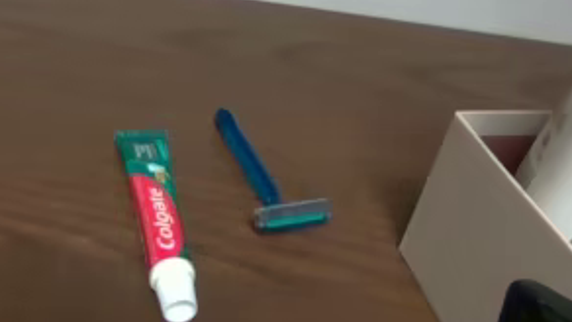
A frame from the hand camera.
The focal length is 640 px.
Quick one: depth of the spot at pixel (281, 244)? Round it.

The spot at pixel (281, 244) sits about 36 cm away.

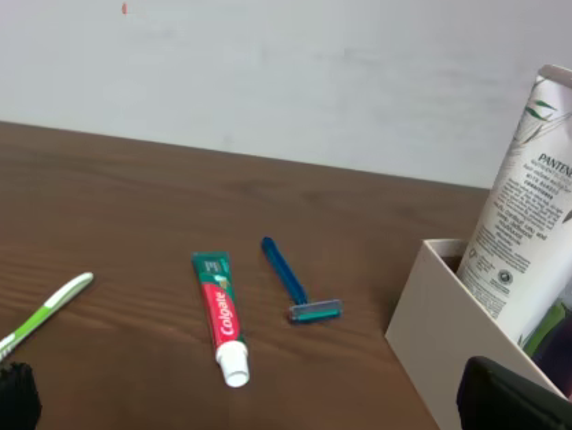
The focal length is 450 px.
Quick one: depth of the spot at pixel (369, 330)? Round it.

The spot at pixel (369, 330) sits about 36 cm away.

